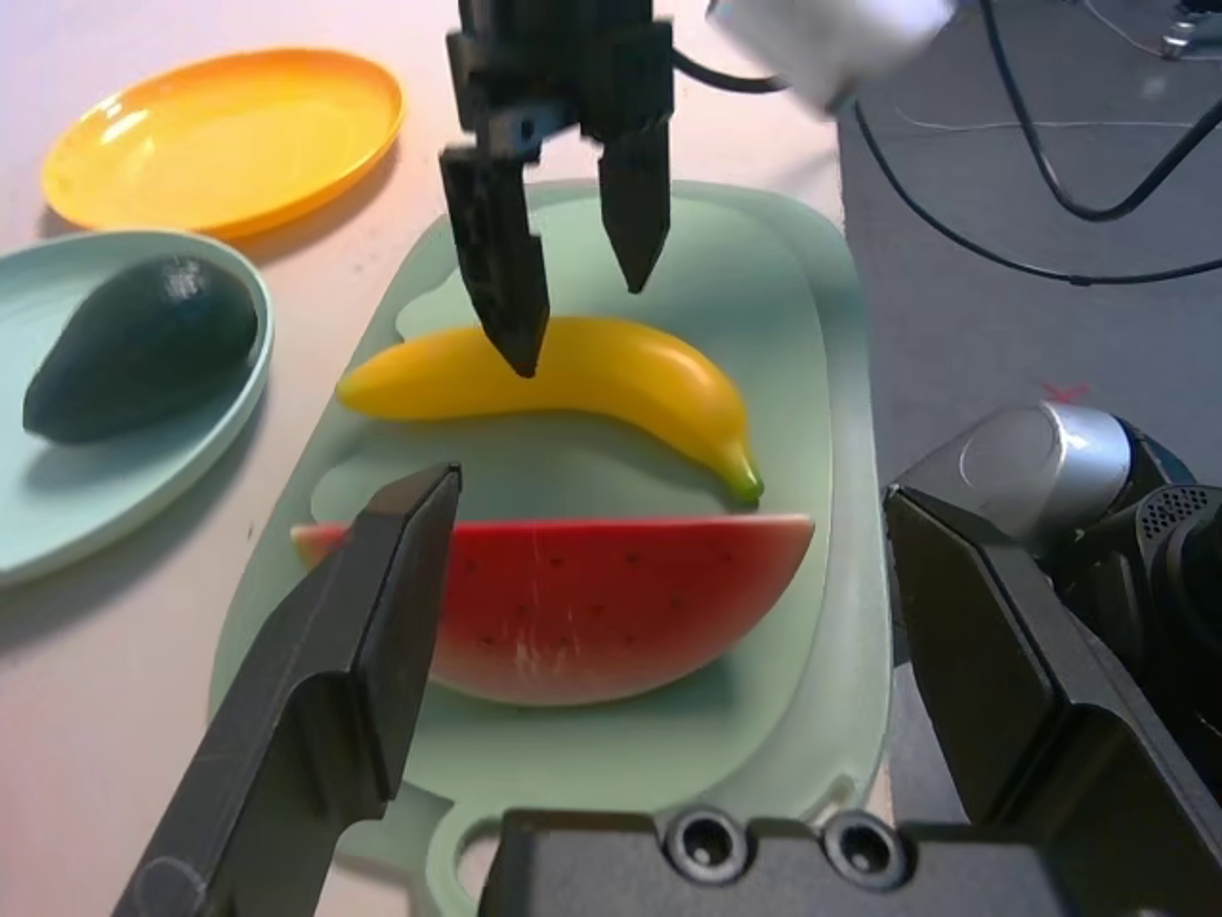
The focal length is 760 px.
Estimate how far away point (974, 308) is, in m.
1.25
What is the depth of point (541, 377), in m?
0.28
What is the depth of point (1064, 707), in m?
0.08
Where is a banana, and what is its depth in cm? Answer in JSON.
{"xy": [613, 367], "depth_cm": 27.0}
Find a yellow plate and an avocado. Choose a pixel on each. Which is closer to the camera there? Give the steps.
Yellow plate: pixel (222, 148), depth ≈ 44.3 cm
Avocado: pixel (159, 339), depth ≈ 28.8 cm
Depths: 28.8 < 44.3
Closer: avocado
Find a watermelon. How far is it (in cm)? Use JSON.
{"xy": [566, 612], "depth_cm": 19.0}
